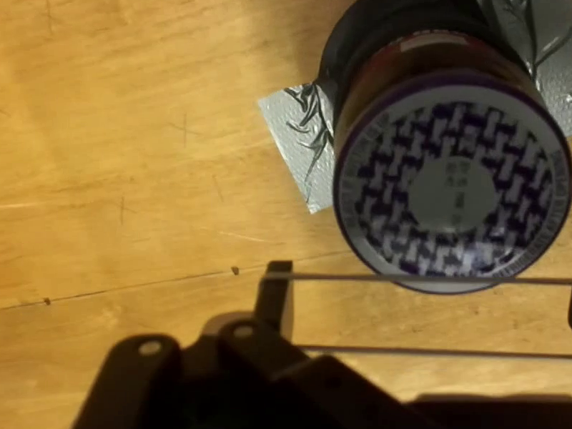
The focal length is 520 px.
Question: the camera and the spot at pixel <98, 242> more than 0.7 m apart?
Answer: No

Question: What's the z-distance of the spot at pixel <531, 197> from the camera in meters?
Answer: 0.14 m

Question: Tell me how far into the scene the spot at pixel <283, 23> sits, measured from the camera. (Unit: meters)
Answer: 0.26 m

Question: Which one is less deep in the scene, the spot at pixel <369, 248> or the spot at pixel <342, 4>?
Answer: The spot at pixel <369, 248>

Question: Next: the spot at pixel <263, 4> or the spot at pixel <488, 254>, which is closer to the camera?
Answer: The spot at pixel <488, 254>

